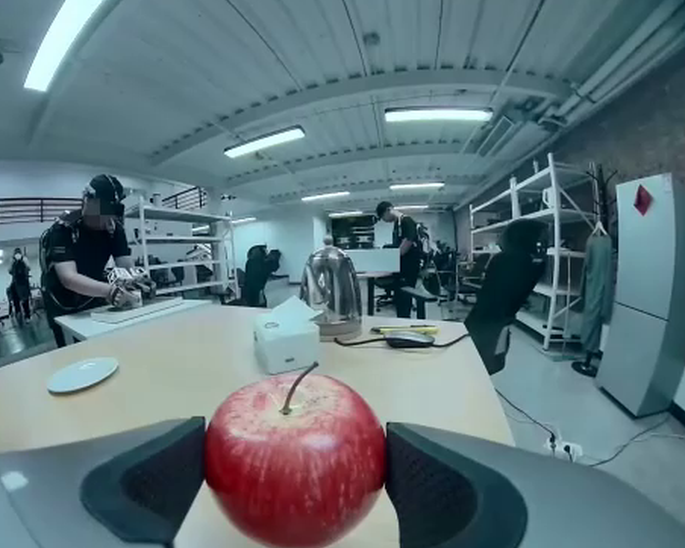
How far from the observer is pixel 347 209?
17.134 ft

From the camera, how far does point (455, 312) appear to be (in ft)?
11.559

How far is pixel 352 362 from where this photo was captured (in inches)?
15.09

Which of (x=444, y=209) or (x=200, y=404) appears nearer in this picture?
(x=200, y=404)

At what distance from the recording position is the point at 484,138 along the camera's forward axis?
3109 millimetres

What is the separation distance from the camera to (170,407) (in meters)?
0.215

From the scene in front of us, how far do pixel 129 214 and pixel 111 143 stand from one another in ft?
3.538

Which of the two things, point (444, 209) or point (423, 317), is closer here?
point (423, 317)

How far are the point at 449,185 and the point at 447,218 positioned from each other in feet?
2.500

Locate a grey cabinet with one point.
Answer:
(637, 295)

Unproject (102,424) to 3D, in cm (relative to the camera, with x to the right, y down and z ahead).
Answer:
(-29.6, 18.2, 15.0)

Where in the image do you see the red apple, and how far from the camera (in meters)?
(297, 459), 0.052 meters

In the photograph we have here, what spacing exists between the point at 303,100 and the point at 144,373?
285.5cm

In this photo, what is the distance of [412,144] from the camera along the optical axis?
12.413 ft

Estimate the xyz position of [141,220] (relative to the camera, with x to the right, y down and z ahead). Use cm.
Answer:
(-249.9, -79.5, 225.1)

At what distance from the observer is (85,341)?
1.331 ft

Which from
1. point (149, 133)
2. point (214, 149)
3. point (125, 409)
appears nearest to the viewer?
point (125, 409)

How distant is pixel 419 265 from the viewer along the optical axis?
97.42 inches

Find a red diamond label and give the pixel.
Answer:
[643,202]

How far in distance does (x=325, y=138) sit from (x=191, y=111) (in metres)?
2.000
